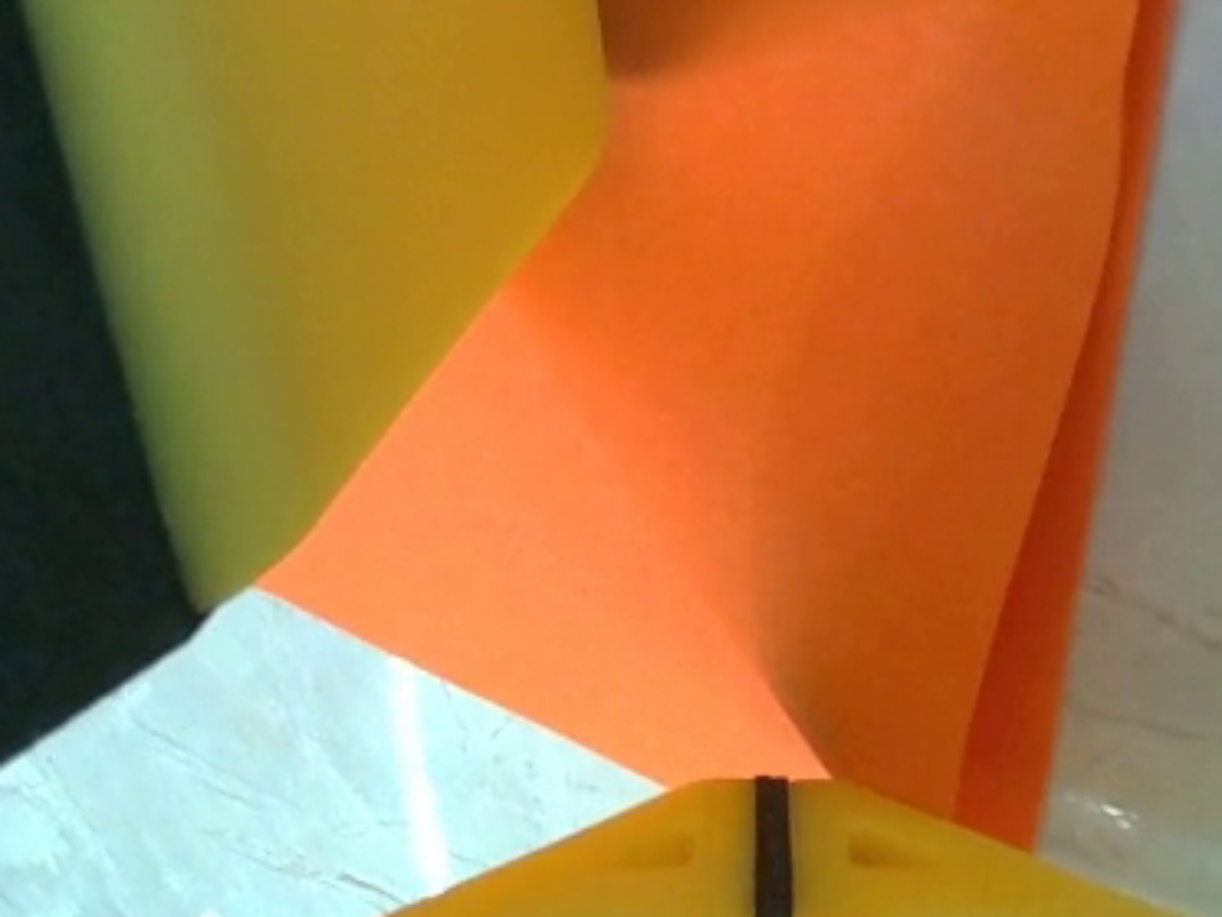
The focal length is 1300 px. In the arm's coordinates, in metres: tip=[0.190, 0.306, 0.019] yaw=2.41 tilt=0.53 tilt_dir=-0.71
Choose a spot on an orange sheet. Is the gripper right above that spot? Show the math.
Orange sheet: pixel (737, 501)
Spot straight below the gripper: (837, 759)
Gap right in the picture ≈ -0.008 m
Gap up in the picture ≈ 0.021 m
Picture right, in the arm's axes = (cos(yaw), sin(yaw)) = (cos(2.41), sin(2.41)) = (-0.744, 0.668)
Picture up, in the arm's axes = (-sin(yaw), cos(yaw)) = (-0.668, -0.744)
Move = gap right × picture right + gap up × picture up = -0.008 × (-0.744, 0.668) + 0.021 × (-0.668, -0.744) = (-0.008, -0.021) m
New position = tip + move = (0.190, 0.306) + (-0.008, -0.021) = (0.182, 0.285) m
Length of the move = √((-0.008)² + (-0.021)²) = 0.022 m
Lined up (within 0.02 m)? 0.022 ≥ 0.02, so no
